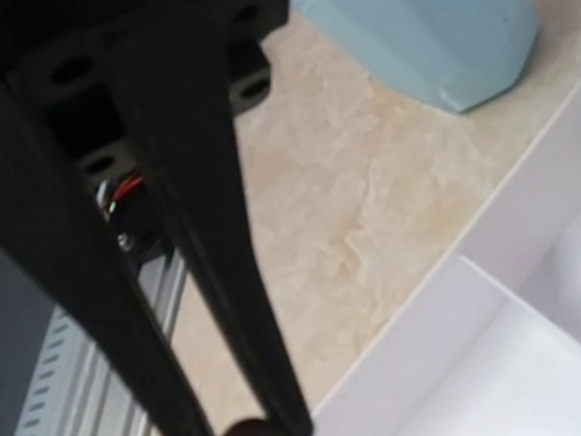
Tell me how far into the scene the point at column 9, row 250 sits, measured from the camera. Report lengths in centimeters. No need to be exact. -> 13 centimeters
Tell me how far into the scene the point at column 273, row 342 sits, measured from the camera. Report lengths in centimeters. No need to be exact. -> 14 centimeters
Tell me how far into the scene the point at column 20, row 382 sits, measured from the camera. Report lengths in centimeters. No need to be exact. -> 53 centimeters
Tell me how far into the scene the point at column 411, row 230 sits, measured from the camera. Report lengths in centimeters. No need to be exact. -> 36 centimeters
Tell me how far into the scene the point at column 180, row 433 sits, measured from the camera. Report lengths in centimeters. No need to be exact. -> 14 centimeters
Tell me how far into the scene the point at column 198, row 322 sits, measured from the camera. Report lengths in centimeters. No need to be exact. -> 43 centimeters
